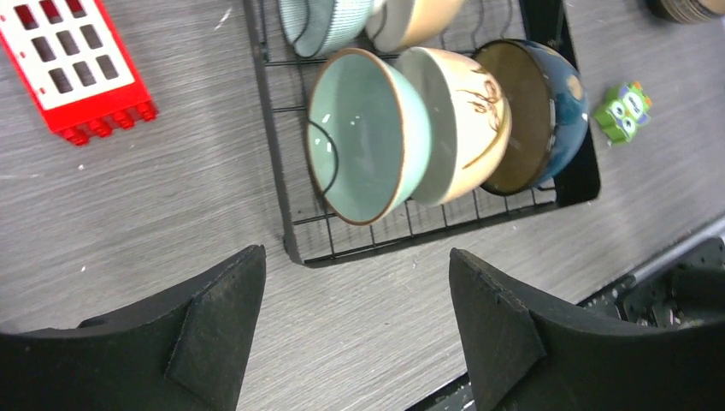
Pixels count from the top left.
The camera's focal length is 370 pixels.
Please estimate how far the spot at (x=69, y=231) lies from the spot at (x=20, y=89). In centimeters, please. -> 10.4
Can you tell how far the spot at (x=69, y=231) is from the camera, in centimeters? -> 26.0
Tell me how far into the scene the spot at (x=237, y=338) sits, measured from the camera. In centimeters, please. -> 11.4
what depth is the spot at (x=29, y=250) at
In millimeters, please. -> 252
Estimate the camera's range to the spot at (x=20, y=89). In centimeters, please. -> 25.6
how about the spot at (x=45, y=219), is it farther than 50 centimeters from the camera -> no
